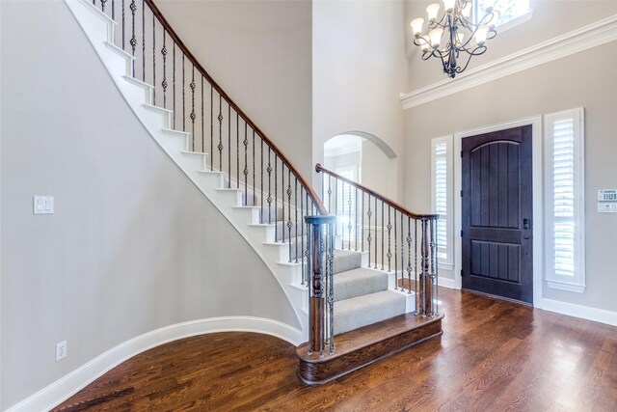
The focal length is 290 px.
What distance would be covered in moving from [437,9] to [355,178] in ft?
16.5

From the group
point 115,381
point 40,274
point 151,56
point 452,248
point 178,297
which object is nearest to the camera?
point 40,274

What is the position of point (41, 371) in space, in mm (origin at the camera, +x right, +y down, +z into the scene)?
(-1646, 1024, 1812)

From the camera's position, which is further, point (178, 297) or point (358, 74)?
point (358, 74)

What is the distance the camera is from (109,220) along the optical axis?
230cm

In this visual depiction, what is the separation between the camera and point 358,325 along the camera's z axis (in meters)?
2.65

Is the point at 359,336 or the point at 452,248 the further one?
the point at 452,248

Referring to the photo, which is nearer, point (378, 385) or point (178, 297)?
point (378, 385)

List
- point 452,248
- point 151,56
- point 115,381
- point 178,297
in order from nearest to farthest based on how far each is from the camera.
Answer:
point 115,381 < point 178,297 < point 151,56 < point 452,248

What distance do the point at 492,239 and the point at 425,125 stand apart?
2.09 meters

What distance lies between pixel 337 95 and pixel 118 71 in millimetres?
2653

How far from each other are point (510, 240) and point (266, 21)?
4430 millimetres

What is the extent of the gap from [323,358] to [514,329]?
2.19m

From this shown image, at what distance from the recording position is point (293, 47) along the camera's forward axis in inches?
155

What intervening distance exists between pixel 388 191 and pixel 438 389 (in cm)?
368

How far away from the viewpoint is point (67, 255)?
199 centimetres

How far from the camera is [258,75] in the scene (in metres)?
4.09

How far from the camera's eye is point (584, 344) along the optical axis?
8.75 ft

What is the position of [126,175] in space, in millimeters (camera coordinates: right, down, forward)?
(-1512, -257, 2441)

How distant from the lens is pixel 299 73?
12.8 feet

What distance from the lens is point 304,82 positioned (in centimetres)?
386

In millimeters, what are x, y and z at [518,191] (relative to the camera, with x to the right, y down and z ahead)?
(2735, -189, 3826)

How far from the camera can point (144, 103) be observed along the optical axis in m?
2.57
